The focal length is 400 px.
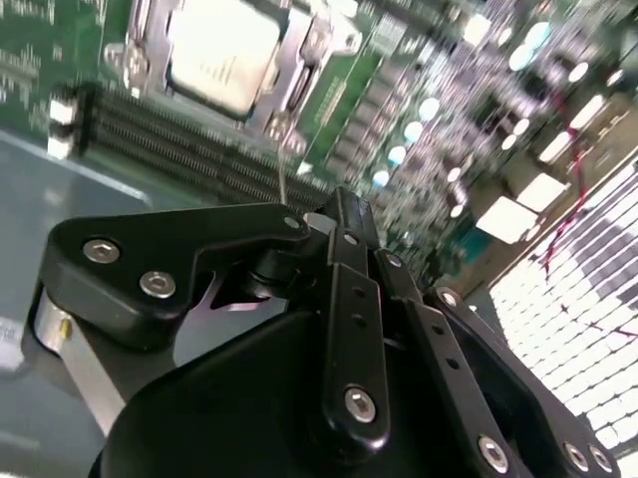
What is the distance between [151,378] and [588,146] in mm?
195

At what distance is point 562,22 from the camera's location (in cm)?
16.1

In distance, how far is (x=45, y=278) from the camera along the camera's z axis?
72 mm

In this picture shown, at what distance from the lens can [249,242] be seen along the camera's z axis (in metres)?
0.100

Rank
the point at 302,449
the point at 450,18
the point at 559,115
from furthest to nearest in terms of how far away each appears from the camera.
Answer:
the point at 559,115 → the point at 450,18 → the point at 302,449

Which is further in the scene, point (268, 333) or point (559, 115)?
point (559, 115)

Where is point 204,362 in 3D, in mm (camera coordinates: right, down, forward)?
(-19, 22, 68)

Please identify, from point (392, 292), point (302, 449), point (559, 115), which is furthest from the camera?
point (559, 115)

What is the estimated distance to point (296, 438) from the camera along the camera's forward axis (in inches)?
2.45

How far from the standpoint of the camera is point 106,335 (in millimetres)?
70

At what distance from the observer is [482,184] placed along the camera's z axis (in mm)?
203

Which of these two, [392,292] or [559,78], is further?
[559,78]

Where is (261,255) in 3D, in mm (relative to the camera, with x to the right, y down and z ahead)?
(-15, 5, 108)

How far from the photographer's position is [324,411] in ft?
0.199

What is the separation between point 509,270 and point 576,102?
0.081 meters

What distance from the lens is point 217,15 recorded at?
0.534 ft

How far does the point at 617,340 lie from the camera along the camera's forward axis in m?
0.132

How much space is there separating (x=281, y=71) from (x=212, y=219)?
0.105m

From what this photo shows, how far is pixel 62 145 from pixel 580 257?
0.253m

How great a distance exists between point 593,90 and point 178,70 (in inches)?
7.18

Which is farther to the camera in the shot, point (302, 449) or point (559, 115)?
point (559, 115)

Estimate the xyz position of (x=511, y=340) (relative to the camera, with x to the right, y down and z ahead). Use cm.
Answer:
(8.6, 4.6, 17.4)

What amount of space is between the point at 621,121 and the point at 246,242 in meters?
0.168
